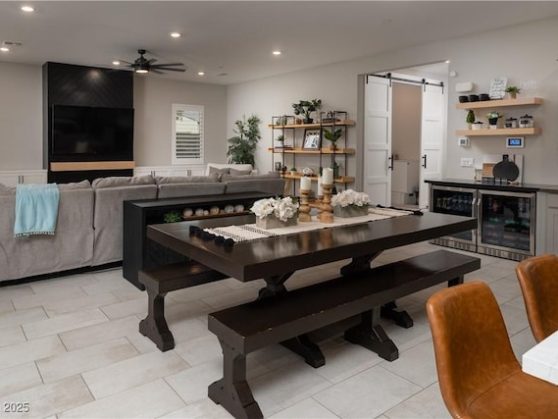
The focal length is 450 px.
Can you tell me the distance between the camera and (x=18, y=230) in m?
4.10

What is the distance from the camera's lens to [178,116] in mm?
10263

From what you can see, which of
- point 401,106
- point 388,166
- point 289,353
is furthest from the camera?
point 401,106

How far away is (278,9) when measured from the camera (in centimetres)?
498

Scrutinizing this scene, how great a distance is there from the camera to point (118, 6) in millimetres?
4987

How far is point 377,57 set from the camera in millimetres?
7218

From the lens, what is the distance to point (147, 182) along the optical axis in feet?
15.5

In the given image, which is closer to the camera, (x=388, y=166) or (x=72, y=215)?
(x=72, y=215)

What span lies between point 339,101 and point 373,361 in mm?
5897

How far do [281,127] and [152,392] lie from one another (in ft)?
22.6

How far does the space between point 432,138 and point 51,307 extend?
294 inches

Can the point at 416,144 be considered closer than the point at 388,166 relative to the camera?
No

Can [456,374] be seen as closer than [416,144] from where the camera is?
Yes

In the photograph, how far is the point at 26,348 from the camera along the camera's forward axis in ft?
9.74

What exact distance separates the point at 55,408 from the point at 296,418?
1.22 metres

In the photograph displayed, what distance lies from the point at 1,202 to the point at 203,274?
222 cm

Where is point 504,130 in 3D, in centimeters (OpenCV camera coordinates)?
(277, -98, 546)

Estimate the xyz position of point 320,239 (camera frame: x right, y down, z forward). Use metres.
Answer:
(0.25, 0.18, 2.71)

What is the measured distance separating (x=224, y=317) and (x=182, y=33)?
4909 mm

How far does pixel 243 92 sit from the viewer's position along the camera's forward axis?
1031 cm

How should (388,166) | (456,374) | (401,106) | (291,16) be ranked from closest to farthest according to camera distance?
(456,374) → (291,16) → (388,166) → (401,106)

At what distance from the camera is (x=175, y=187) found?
4850 millimetres

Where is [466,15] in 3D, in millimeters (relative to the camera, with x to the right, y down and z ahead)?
(2160, -2239, 5132)
